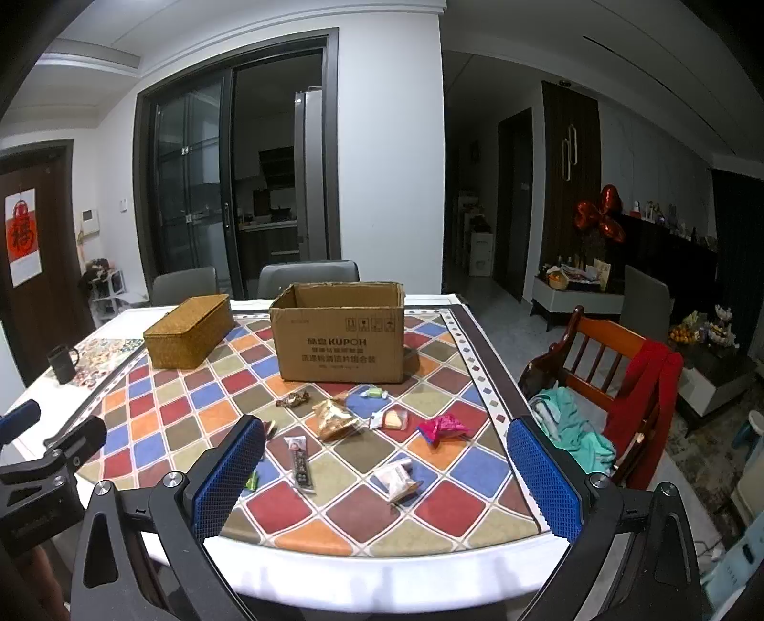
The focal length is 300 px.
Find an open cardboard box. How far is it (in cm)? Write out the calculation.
Position in the image: (342, 335)
Endpoints: (272, 335), (404, 332)
Size in pixels = sqrt((404 - 272)^2 + (335 - 332)^2) = 132 px
True size ≈ 22.5 cm
Depth = focal length * true size / size in pixels = 300 * 22.5 / 132 = 51.1 cm
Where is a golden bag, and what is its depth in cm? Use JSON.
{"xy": [334, 417], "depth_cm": 40.5}
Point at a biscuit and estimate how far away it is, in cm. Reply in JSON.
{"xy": [389, 419], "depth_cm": 42.9}
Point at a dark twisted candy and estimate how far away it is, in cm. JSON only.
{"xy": [292, 398], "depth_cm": 46.5}
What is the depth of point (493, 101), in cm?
251.7
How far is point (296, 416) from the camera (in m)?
0.446
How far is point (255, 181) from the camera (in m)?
3.362
